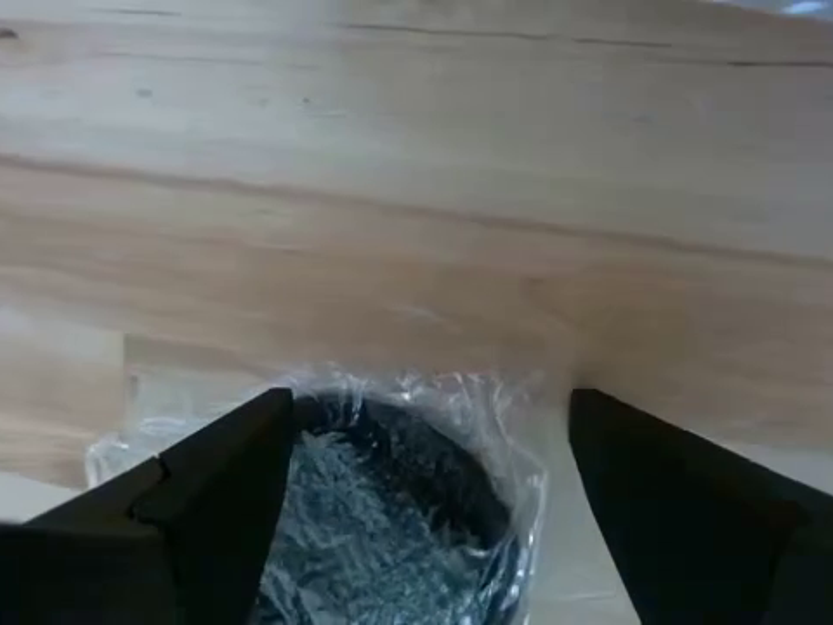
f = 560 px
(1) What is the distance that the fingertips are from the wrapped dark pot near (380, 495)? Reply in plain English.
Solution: The distance from the fingertips to the wrapped dark pot near (380, 495) is 2.0 centimeters.
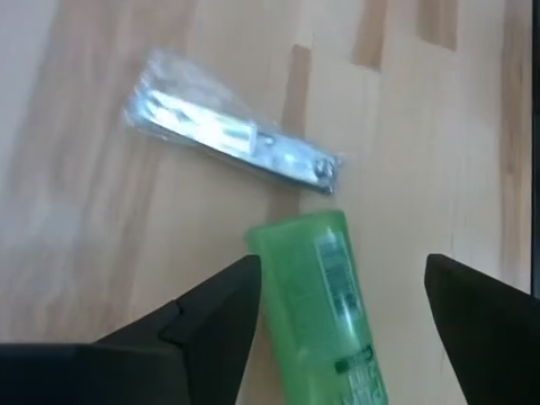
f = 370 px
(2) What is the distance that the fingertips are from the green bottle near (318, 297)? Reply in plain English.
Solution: The distance from the fingertips to the green bottle near (318, 297) is 2.1 centimeters.
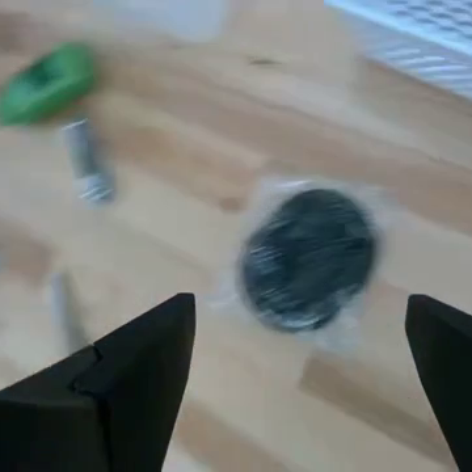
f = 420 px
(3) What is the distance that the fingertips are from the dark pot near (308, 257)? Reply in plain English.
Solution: The distance from the fingertips to the dark pot near (308, 257) is 16.7 centimeters.
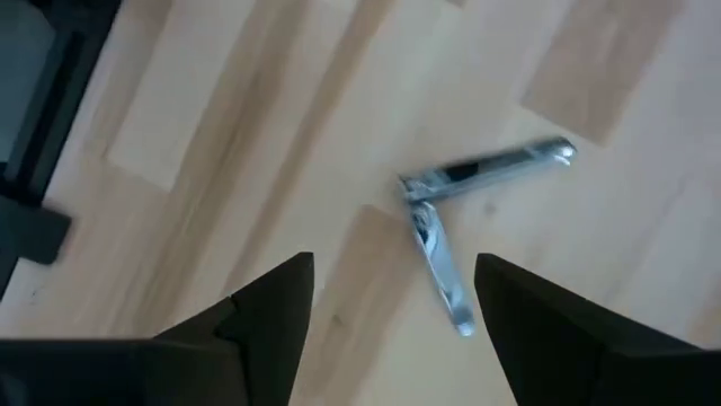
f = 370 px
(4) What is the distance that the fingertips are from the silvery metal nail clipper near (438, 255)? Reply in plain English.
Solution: The distance from the fingertips to the silvery metal nail clipper near (438, 255) is 7.7 centimeters.
